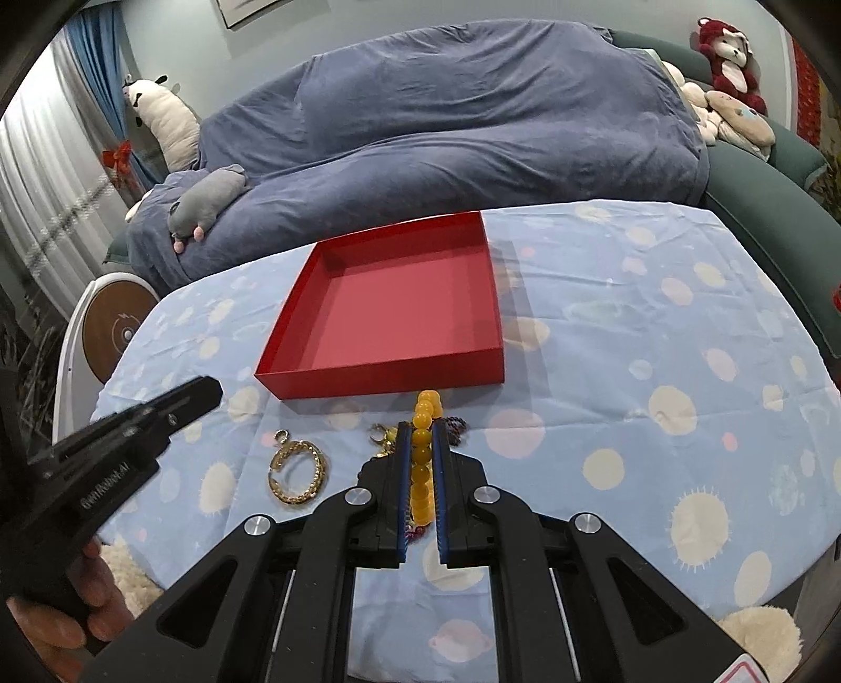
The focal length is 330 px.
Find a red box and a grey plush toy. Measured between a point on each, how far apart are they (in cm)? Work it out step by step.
Red box: at (387, 309), depth ≈ 38.5 cm
Grey plush toy: at (194, 214), depth ≈ 95.2 cm
Gap in the image plane ≈ 97.5 cm
Depth gap = 95.2 - 38.5 = 56.7 cm
Distance = √(gap in the image plane² + depth gap²) = √(97.5² + 56.7²) = 112.8 cm
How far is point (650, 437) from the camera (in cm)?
21.4
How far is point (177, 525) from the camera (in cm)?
25.3
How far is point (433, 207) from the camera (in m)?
0.866
